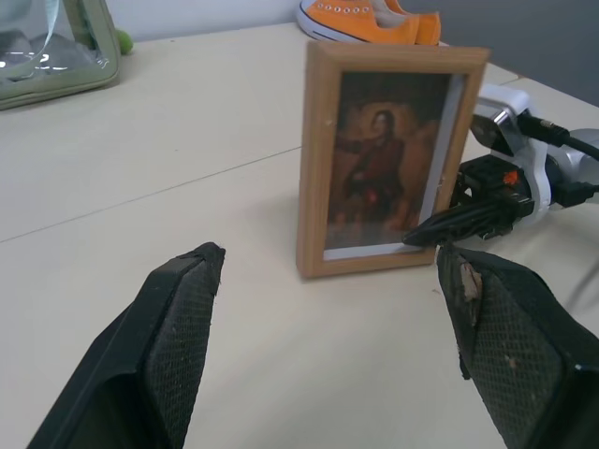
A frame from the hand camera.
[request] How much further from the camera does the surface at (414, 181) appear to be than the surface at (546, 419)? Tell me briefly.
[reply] The surface at (414, 181) is 7.9in farther back.
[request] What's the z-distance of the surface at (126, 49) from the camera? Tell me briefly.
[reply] Somewhere near 21.0in.
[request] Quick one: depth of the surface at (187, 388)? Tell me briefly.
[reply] It's 3.0in away.
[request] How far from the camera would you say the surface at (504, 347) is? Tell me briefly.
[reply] Around 2.8in.
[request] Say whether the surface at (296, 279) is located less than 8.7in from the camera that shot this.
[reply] Nope
